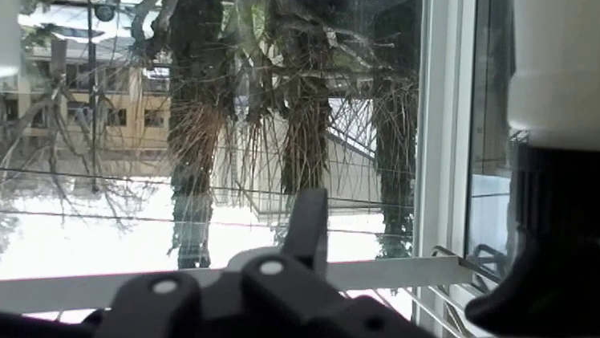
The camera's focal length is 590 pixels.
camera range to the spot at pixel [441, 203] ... 0.575 m.
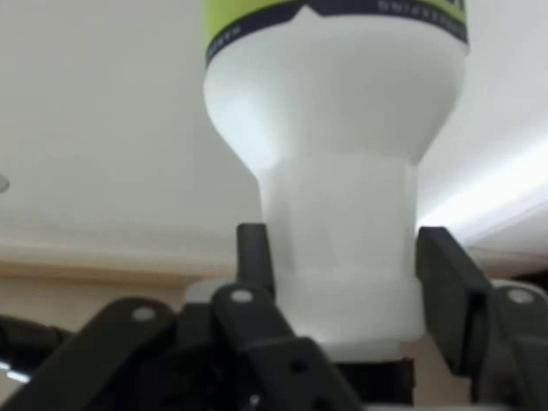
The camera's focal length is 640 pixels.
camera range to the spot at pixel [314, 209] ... 0.161 m.
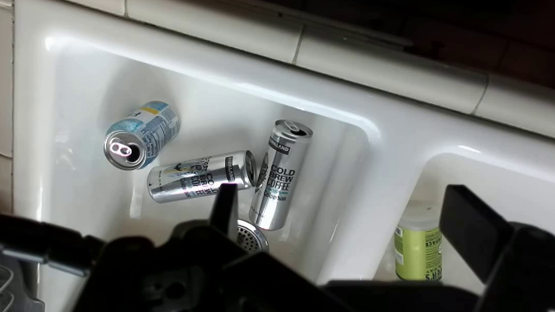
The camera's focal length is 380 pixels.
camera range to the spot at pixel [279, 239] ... 0.602 m.
